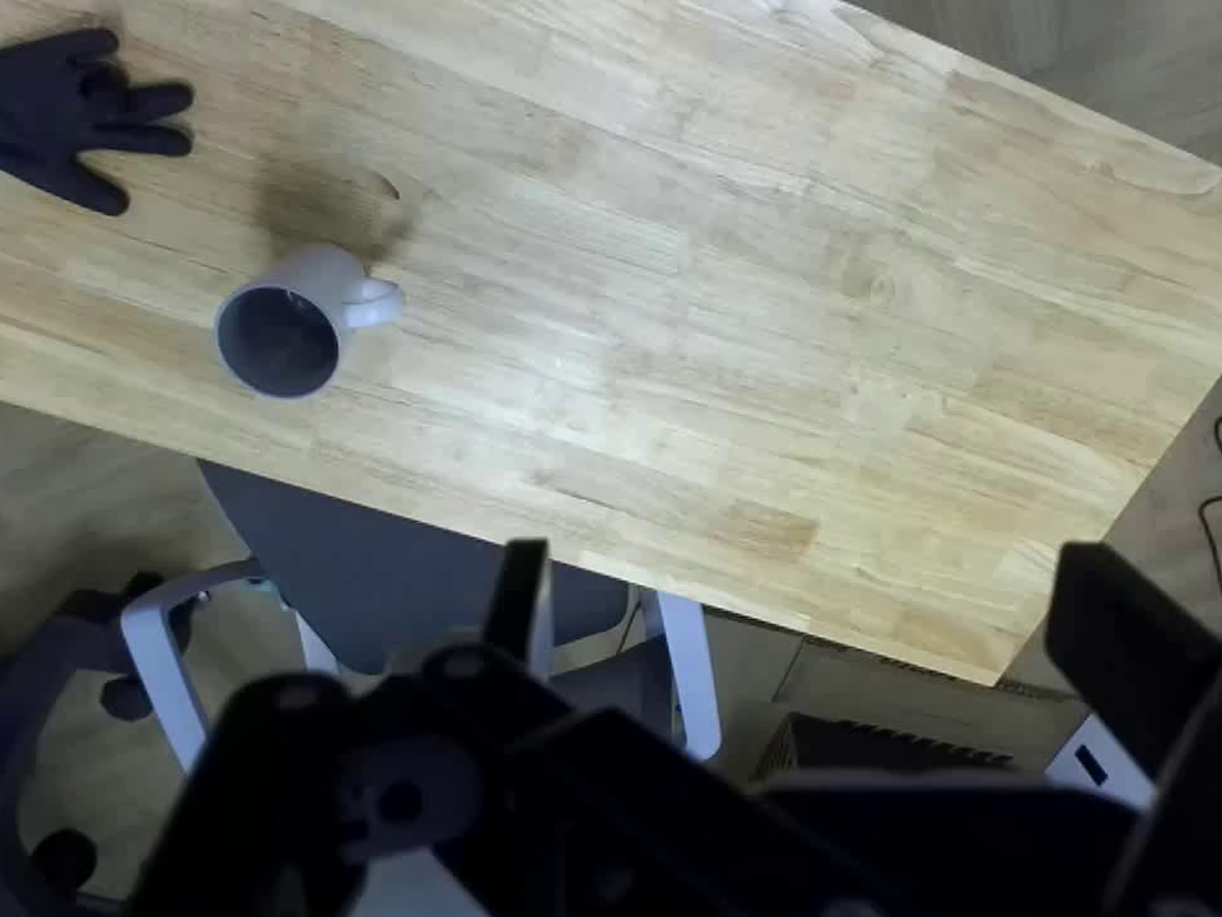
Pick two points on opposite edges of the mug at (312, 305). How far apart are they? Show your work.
Physical size ~ 12.8 cm
Endpoints: (236, 378), (359, 261)
Size in the image = sqrt((359 - 236)**2 + (378 - 261)**2) = 170 px
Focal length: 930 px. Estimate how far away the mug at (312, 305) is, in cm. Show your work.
Distance = focal length * physical size / size in the image = 930 * 12.8 / 170 = 70.0 cm
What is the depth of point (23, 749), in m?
1.545
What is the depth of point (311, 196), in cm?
70.5
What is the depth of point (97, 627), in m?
1.465
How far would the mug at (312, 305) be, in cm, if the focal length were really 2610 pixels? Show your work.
Distance = focal length * physical size / size in the image = 2610 * 12.8 / 170 = 196.5 cm
